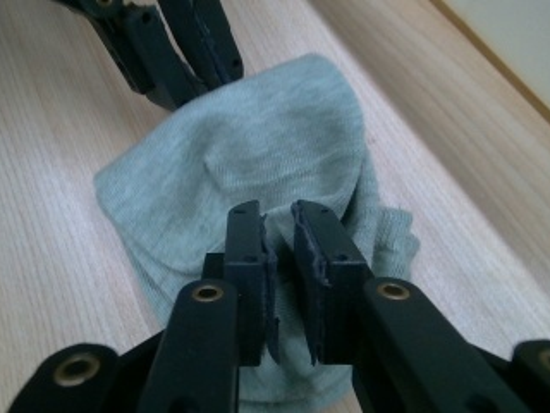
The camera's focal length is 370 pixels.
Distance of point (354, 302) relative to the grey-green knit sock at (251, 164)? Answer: The distance from the grey-green knit sock at (251, 164) to point (354, 302) is 42 millimetres.
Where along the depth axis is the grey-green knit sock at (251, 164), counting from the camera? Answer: The distance from the camera to the grey-green knit sock at (251, 164) is 91 millimetres.
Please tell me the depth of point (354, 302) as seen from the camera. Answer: In camera coordinates, point (354, 302) has a depth of 66 millimetres.
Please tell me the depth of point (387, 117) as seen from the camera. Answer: The depth of point (387, 117) is 141 millimetres.
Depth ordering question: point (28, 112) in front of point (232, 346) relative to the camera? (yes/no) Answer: no
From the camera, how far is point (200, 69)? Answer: Relative to the camera, point (200, 69) sits at a depth of 121 millimetres.
